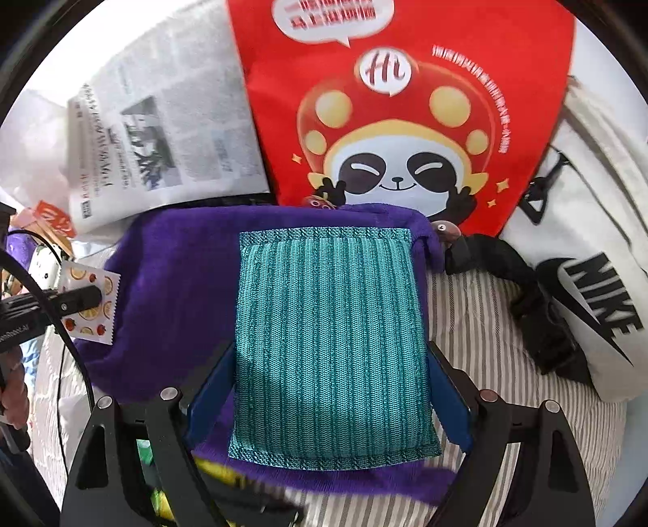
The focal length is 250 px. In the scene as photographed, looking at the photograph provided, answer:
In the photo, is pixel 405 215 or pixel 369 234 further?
pixel 405 215

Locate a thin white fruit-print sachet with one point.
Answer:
(101, 320)

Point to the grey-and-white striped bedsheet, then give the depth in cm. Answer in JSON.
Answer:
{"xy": [478, 336], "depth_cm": 18.0}

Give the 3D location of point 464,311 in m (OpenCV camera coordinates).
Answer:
(0.118, 0.031, 0.193)

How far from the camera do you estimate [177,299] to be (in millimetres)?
215

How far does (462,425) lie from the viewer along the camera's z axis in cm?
6.2

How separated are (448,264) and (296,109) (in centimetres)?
18.2

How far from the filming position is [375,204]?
0.20m

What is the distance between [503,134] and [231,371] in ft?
0.71

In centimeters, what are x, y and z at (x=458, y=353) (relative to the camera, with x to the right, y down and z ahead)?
(10.4, 6.2, 17.5)

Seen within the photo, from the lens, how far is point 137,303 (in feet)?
0.71

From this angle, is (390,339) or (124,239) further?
(124,239)

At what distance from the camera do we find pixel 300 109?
0.15m

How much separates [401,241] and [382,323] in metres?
0.04

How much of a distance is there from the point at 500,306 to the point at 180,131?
1.102 feet

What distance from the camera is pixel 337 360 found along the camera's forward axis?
0.308 feet

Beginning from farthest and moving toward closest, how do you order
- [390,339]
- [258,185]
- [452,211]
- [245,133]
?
[258,185] > [452,211] > [245,133] > [390,339]

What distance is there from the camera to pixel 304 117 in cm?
15.6

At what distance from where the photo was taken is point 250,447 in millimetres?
81

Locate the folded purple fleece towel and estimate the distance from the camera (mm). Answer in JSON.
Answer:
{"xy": [174, 292], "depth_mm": 219}
